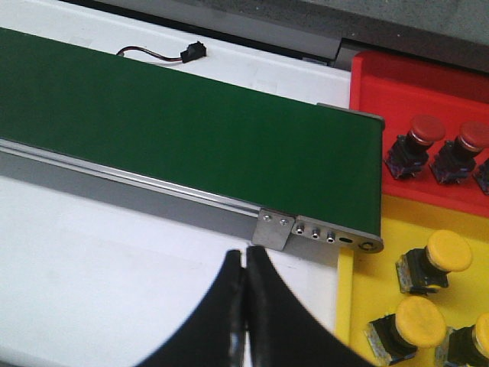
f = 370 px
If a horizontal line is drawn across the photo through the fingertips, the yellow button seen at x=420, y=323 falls below it.
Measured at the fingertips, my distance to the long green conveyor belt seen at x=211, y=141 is 276 mm.
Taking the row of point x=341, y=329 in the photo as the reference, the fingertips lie above it.
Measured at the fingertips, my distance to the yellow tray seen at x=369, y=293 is 299 mm.
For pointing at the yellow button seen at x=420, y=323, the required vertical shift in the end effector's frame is down.
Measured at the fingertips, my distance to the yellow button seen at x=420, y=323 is 232 mm.
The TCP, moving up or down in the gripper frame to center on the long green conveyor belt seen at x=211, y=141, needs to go 31 mm down.
